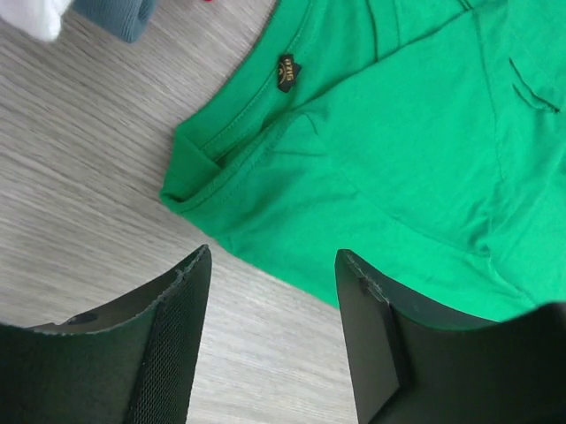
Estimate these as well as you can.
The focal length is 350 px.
How much more remote from the camera is pixel (x=462, y=137) than pixel (x=414, y=65) (cm)? Answer in a sentence.
The camera's distance to pixel (x=462, y=137) is greater than its distance to pixel (x=414, y=65) by 3.5 cm.
What's the distance to pixel (x=511, y=226) from the camera position (cm)? Tell me briefly.
The image puts pixel (x=511, y=226) at a depth of 30.9 cm.
Which one is more distant from the lens: pixel (x=470, y=193) or pixel (x=503, y=303)? Answer in a sentence.
As for pixel (x=470, y=193) and pixel (x=503, y=303), the farther away is pixel (x=503, y=303).
